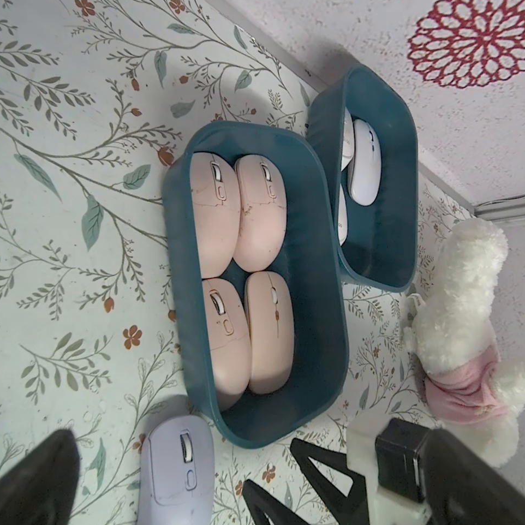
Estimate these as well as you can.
How far ahead along the tool axis is the teal storage box at (261, 419) from the TCP?
A. 15.8 cm
B. 3.1 cm
C. 5.3 cm
D. 9.2 cm
Answer:
A
sideways offset the teal storage box at (261, 419) vs gripper
Give it in centimetres.
Answer:
Right 0.5 cm.
